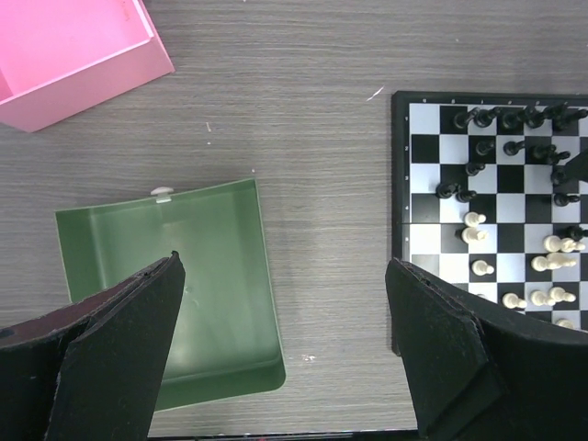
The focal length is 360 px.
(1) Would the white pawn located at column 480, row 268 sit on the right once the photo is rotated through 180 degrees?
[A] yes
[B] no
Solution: [B] no
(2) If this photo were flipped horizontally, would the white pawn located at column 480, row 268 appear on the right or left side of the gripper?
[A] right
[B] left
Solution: [B] left
